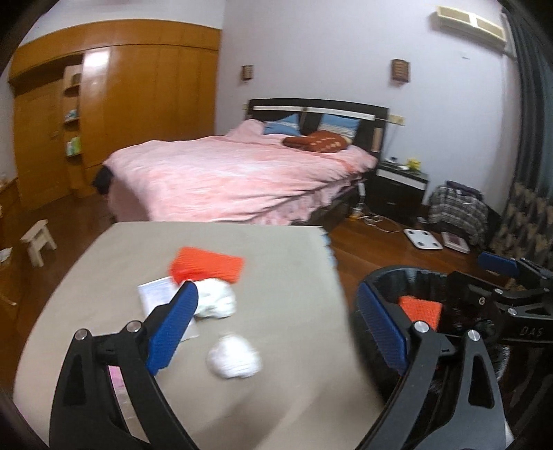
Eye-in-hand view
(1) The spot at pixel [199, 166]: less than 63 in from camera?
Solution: yep
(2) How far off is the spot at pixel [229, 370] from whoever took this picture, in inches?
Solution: 7.2 in
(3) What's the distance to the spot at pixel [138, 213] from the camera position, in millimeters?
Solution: 761 mm
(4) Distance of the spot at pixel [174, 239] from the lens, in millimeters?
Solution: 438 mm
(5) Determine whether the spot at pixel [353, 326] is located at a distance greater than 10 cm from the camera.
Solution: yep
